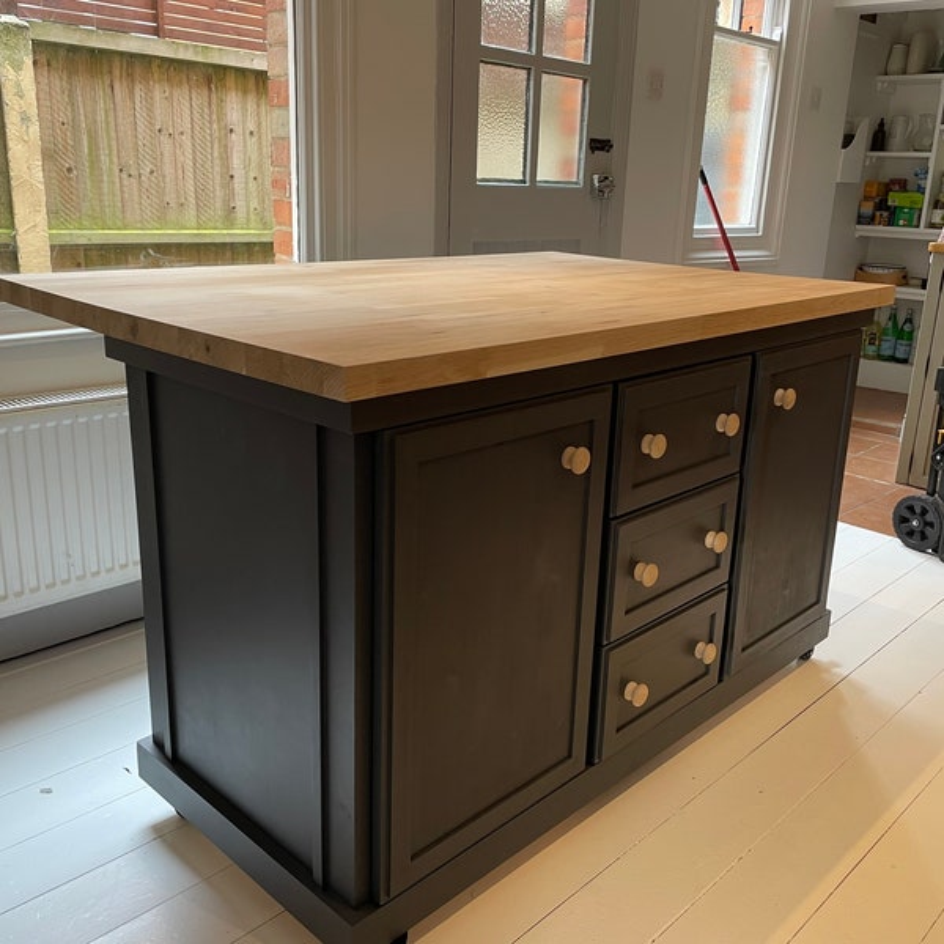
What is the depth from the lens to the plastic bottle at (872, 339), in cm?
514.1
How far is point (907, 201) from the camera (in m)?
4.92
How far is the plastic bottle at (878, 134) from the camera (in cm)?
496.9
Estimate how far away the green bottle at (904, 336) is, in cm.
498.8
